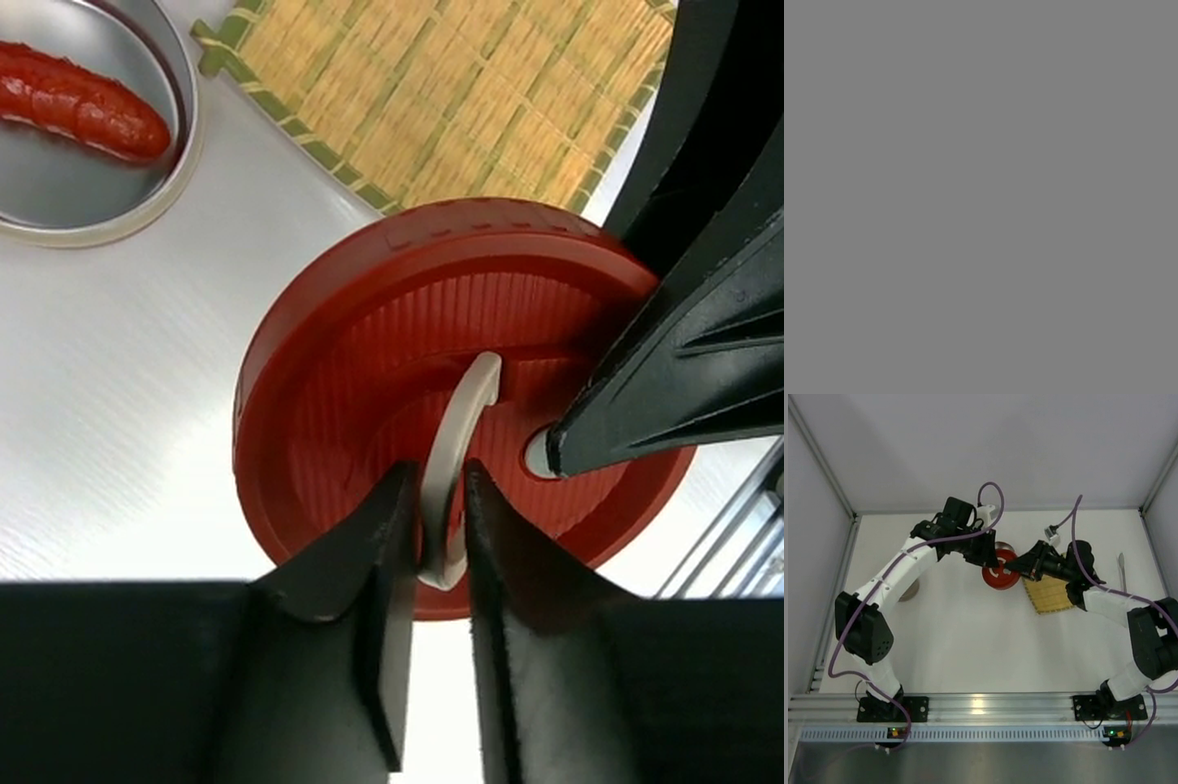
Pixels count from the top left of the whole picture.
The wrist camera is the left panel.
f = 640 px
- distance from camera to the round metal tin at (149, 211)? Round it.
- 26 centimetres
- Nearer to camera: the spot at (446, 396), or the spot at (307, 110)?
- The spot at (446, 396)
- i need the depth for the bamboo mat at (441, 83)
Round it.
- 34 centimetres
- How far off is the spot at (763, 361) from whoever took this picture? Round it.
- 14 centimetres
